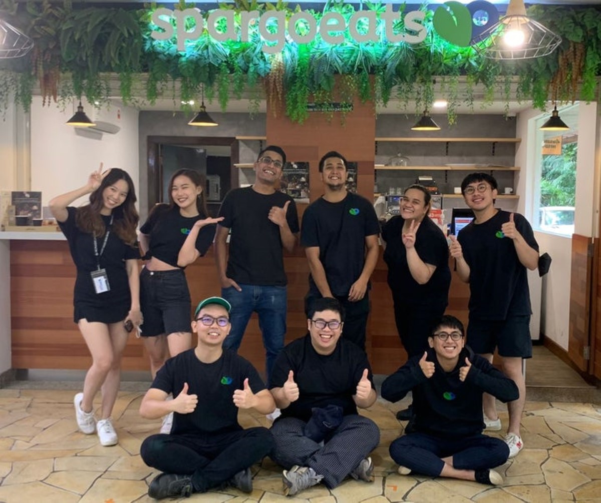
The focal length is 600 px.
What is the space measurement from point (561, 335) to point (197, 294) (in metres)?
3.10

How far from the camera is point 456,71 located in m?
3.85

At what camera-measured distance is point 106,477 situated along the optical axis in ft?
9.29

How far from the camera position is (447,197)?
7965 millimetres

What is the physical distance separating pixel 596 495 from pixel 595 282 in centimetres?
195

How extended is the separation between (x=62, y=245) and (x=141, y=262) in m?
0.63

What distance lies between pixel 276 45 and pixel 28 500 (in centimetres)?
277

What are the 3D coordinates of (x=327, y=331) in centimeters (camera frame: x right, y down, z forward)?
(13, 38, 283)

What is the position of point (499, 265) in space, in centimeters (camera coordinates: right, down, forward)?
(106, 7, 318)

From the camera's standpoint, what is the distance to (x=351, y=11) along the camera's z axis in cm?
372

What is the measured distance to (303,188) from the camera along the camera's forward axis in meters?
4.14

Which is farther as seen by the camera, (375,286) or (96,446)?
(375,286)

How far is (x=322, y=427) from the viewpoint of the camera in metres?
2.84

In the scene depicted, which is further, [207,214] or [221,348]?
[207,214]

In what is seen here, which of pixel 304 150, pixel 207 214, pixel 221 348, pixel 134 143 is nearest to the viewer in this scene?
pixel 221 348

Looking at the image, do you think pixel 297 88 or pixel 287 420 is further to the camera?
pixel 297 88

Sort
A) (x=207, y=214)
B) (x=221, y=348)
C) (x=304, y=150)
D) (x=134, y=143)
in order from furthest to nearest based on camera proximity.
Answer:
(x=134, y=143) → (x=304, y=150) → (x=207, y=214) → (x=221, y=348)

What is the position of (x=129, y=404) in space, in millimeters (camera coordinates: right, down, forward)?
(-1118, 998, 3893)

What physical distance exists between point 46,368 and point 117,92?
2.03 m

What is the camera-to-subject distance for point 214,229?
334 centimetres

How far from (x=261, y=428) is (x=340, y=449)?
38 centimetres

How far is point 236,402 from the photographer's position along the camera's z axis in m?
2.57

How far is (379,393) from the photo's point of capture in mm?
4152
